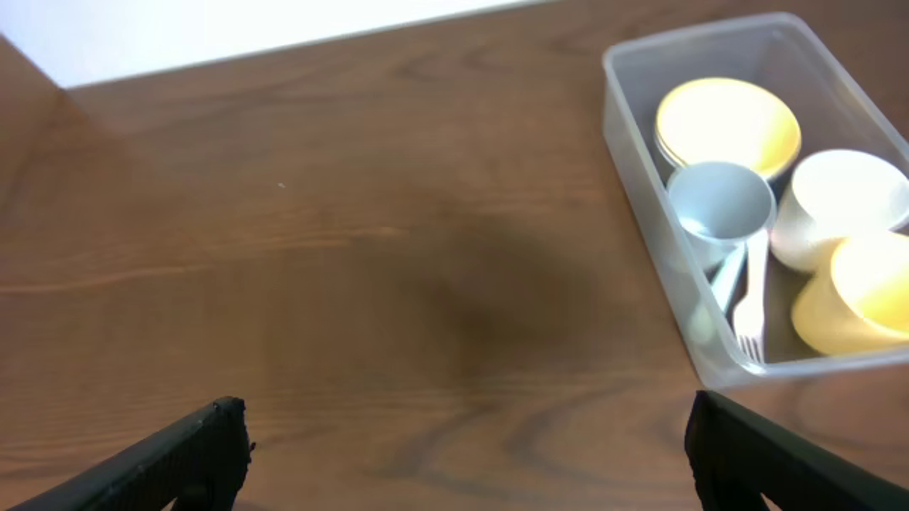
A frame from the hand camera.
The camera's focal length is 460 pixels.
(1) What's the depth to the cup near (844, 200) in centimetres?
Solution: Roughly 34.2 cm
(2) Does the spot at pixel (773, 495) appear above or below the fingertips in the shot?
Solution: Below
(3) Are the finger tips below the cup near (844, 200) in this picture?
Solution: Yes
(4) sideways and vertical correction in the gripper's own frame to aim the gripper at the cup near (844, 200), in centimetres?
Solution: Right 28.9 cm, then down 4.1 cm
